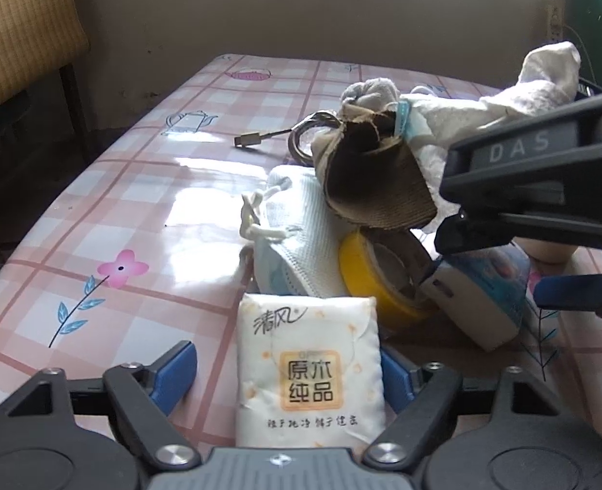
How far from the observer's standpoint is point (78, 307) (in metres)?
0.165

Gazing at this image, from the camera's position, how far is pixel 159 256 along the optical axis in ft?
0.662

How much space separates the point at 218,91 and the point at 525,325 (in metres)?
0.407

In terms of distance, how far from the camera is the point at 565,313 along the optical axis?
0.604 feet

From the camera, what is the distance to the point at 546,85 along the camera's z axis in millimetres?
146

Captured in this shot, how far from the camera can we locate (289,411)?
107mm

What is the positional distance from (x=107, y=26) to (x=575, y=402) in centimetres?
134.4

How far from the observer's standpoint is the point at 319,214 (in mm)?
183

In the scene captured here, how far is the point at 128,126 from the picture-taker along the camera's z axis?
115.1 centimetres

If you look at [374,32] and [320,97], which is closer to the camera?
[320,97]

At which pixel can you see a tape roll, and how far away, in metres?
(381, 272), 0.160 metres

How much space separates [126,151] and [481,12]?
1.144 m

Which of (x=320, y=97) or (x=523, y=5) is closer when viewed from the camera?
(x=320, y=97)

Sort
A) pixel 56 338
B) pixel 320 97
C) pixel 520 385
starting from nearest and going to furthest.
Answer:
pixel 520 385
pixel 56 338
pixel 320 97

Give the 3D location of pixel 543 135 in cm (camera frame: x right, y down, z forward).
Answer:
(6.3, -2.9, 7.5)

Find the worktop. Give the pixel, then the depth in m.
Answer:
[149,204], 0.241 m

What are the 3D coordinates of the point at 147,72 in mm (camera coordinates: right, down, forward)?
(-496, -577, 1023)

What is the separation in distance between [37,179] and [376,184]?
129.8cm

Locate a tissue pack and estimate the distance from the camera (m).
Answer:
[309, 377], 0.112 m

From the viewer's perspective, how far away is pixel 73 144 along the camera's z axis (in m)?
1.104

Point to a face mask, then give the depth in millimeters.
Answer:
(299,234), 175 millimeters
